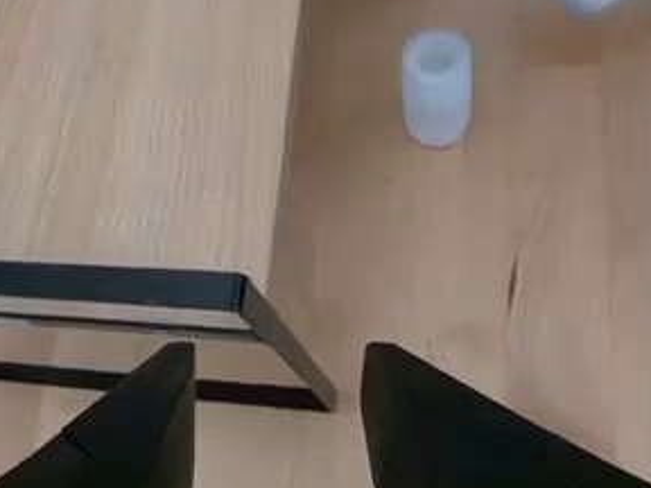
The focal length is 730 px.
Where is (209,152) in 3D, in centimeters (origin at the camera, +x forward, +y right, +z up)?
(25.0, -4.1, 3.1)

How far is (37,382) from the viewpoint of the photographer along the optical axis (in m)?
0.38

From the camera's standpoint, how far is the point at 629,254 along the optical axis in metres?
0.37

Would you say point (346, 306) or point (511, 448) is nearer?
point (511, 448)

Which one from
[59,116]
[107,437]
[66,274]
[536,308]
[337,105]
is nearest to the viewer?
[107,437]

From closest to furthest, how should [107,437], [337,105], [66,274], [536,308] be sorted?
1. [107,437]
2. [66,274]
3. [536,308]
4. [337,105]

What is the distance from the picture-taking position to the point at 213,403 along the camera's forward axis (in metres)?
0.36

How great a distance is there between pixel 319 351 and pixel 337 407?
0.03 m

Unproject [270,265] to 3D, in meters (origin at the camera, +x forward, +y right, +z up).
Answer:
(0.233, -0.018, -0.007)

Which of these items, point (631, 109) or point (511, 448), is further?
point (631, 109)

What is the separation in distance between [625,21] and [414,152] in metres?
0.13

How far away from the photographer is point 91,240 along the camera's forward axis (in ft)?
0.80

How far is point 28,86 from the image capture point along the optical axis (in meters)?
0.27

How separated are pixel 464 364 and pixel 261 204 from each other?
0.16 m

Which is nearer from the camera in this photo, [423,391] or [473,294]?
[423,391]

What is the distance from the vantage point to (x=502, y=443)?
76 mm

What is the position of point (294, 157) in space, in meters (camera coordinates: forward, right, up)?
(0.411, -0.018, 0.048)

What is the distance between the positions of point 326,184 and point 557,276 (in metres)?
0.12

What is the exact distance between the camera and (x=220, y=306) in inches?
7.79

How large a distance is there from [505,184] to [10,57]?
0.25m

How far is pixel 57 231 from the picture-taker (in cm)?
24.6

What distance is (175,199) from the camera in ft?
0.80

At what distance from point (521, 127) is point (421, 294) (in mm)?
104
